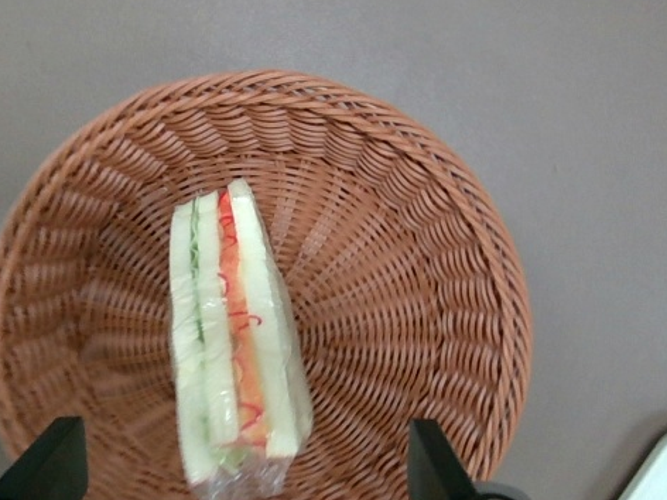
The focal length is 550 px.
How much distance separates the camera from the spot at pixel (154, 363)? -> ~12.6 inches
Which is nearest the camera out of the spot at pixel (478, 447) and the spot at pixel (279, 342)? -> the spot at pixel (279, 342)
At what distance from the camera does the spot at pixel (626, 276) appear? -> ~14.0 inches
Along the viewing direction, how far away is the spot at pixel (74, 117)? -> ~12.3 inches
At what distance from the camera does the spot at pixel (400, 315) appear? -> ~13.1 inches
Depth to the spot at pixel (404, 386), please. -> ~13.3 inches
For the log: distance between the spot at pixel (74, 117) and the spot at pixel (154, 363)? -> ~6.1 inches
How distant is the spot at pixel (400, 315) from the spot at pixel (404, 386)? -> ~1.8 inches
